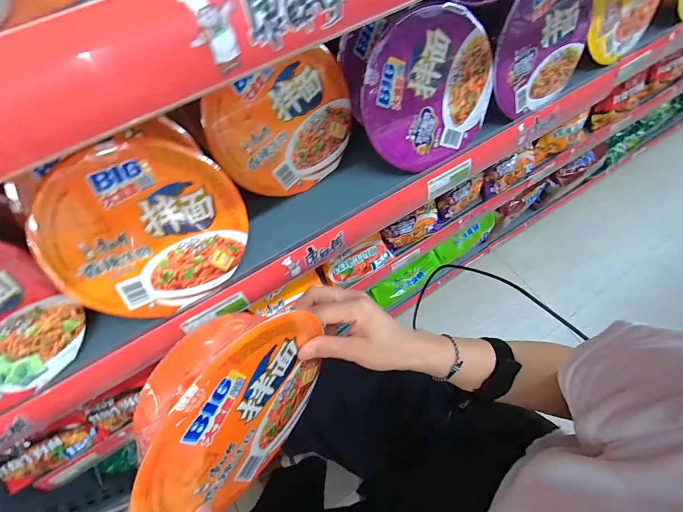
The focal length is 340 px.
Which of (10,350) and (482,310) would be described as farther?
(482,310)

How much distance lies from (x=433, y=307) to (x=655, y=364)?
0.980 m

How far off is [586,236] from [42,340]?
174.6cm

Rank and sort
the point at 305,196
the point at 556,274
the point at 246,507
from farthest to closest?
the point at 556,274
the point at 246,507
the point at 305,196

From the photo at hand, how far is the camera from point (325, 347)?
0.309 meters

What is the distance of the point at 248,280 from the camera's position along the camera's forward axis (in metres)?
0.418

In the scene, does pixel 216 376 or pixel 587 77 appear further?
pixel 587 77

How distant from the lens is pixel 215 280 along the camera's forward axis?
1.295 feet

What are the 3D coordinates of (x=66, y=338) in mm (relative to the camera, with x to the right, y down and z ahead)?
(-292, 87, 356)

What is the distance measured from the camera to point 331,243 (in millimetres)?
447

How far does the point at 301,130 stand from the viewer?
0.424m

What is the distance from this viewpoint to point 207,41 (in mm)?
171

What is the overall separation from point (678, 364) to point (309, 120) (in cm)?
40.4

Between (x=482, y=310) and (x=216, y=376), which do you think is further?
(x=482, y=310)

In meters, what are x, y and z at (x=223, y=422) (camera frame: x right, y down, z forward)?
(-0.084, 0.118, 0.238)

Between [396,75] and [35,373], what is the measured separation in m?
0.507

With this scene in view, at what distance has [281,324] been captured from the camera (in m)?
0.255

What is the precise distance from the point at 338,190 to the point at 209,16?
319 millimetres

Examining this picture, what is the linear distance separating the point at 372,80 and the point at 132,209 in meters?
0.290

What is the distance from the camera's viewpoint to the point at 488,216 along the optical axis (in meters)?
0.910

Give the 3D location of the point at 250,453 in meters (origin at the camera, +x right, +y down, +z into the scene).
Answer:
(-0.081, 0.176, 0.298)

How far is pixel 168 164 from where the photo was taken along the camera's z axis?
0.324 metres

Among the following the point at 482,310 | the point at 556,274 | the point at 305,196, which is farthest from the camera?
the point at 556,274
